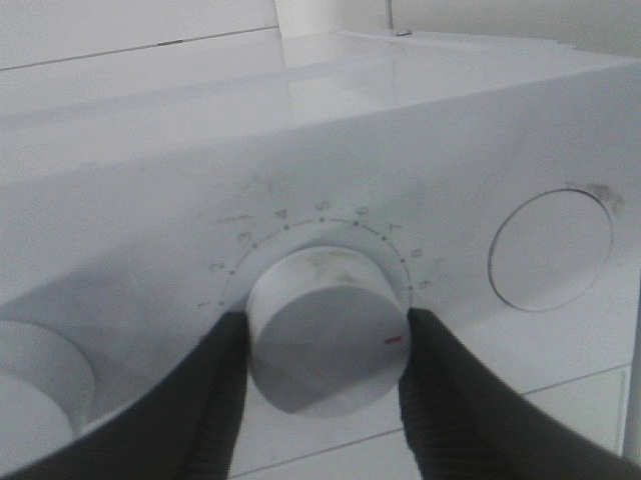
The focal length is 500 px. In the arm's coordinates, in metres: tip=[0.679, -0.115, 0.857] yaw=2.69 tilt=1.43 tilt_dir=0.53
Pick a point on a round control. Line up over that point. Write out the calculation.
Round control: pixel (331, 329)
Spot straight below the gripper: (321, 349)
Error right in the image ~ -0.004 m
Error up in the image ~ 0.015 m
Image right, in the arm's axes = (cos(yaw), sin(yaw)) = (cos(2.69), sin(2.69)) = (-0.900, 0.436)
Image up, in the arm's axes = (-sin(yaw), cos(yaw)) = (-0.436, -0.900)
Move = error right * image right + error up * image up = -0.004 * (-0.900, 0.436) + 0.015 * (-0.436, -0.900) = (-0.003, -0.015) m
New position = tip + move = (0.679, -0.115) + (-0.003, -0.015) = (0.676, -0.130) m
Length of the move = sqrt((-0.003)**2 + (-0.015)**2) = 0.015 m
Lined up before moving (within 0.02 m)? 0.015 < 0.02, so yes
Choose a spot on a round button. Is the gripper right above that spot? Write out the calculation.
Round button: pixel (551, 247)
Spot straight below the gripper: (321, 349)
Error right in the image ~ -0.010 m (as if seen from straight overhead; perspective puts the point's pixel right of the landing spot)
Error up in the image ~ -0.004 m
Image right, in the arm's axes = (cos(yaw), sin(yaw)) = (cos(2.69), sin(2.69)) = (-0.900, 0.436)
Image up, in the arm's axes = (-sin(yaw), cos(yaw)) = (-0.436, -0.900)
Move = error right * image right + error up * image up = -0.010 * (-0.900, 0.436) + (-0.004) * (-0.436, -0.900) = (0.011, -0.001) m
New position = tip + move = (0.679, -0.115) + (0.011, -0.001) = (0.690, -0.116) m
Length of the move = sqrt(0.011**2 + (-0.001)**2) = 0.011 m
Lined up (within 0.02 m)? 0.011 < 0.02, so yes
